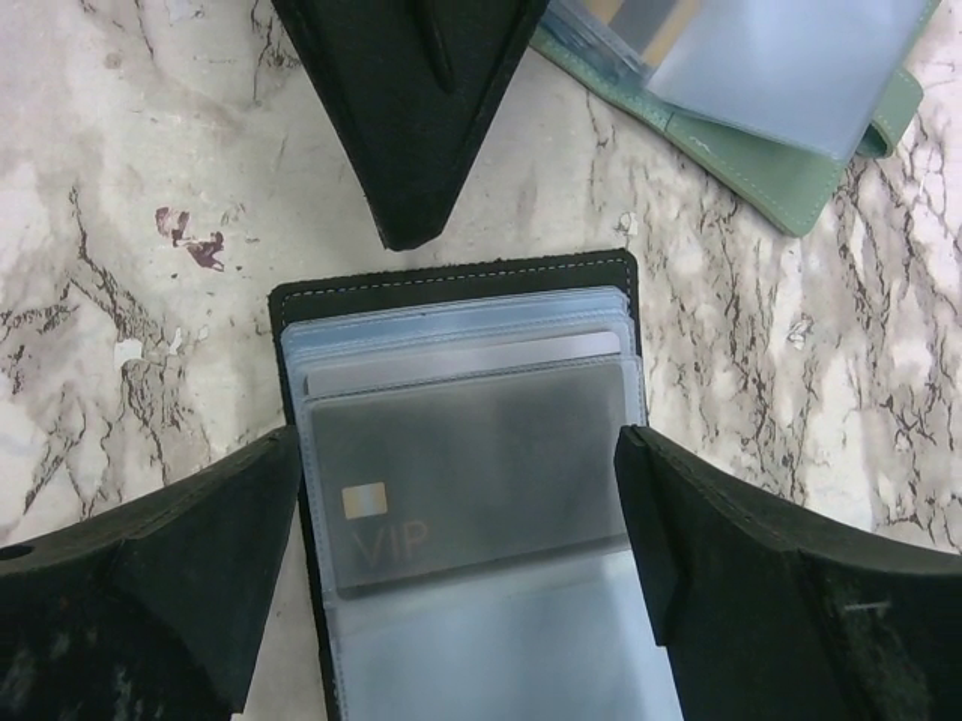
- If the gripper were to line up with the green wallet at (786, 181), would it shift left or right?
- Right, no doubt.
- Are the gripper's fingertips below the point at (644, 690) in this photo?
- No.
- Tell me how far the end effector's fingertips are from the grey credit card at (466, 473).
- The fingertips are 1.4 cm from the grey credit card at (466, 473).
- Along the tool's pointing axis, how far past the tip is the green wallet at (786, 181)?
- 8.1 cm in the pointing direction.
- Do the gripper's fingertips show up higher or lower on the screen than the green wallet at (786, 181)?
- The gripper's fingertips are lower in the image.
